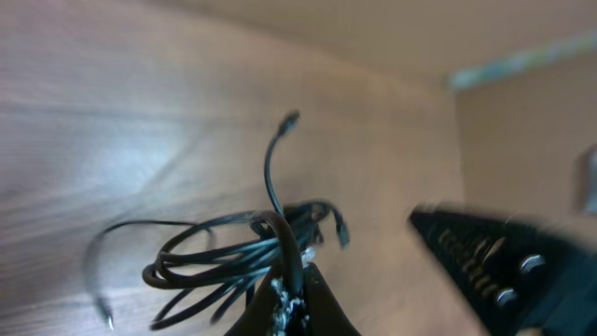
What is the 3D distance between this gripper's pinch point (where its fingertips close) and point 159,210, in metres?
0.349

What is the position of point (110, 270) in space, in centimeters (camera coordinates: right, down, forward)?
(-22.3, 12.0, 35.5)

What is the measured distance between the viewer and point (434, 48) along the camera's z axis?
2.073 ft

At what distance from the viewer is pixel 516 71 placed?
30.07 inches

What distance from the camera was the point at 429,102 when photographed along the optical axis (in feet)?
2.632

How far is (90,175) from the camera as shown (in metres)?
0.352

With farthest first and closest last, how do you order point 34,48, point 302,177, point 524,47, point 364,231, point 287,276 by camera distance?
point 524,47 > point 364,231 > point 302,177 > point 34,48 > point 287,276

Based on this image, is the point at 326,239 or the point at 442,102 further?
the point at 442,102

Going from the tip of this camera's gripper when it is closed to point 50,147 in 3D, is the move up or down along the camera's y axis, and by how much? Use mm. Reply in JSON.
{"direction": "up", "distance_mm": 56}

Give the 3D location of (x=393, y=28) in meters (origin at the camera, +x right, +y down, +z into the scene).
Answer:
(0.169, -0.252, 0.544)

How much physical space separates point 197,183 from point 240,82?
0.568ft

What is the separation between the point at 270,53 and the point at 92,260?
0.395m

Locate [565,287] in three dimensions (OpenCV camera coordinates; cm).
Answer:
(13.2, 5.9, 14.9)

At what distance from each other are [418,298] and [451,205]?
0.269 meters

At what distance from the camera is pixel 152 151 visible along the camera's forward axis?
394mm

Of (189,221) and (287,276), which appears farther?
(189,221)

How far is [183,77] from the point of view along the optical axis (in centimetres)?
42.7

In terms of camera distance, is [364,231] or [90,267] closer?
[90,267]

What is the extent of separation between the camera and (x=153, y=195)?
390mm

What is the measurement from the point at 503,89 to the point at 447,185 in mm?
288

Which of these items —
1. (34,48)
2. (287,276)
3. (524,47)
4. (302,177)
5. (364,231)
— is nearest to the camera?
(287,276)

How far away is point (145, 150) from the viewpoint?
0.390m

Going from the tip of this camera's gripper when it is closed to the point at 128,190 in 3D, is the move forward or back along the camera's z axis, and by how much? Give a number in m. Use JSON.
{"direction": "forward", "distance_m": 0.278}

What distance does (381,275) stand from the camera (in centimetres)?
62.8

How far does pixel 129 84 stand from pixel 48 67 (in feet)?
0.263

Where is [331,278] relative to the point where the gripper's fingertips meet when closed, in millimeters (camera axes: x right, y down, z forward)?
(59, 166, 455)

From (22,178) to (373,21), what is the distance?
0.534 m
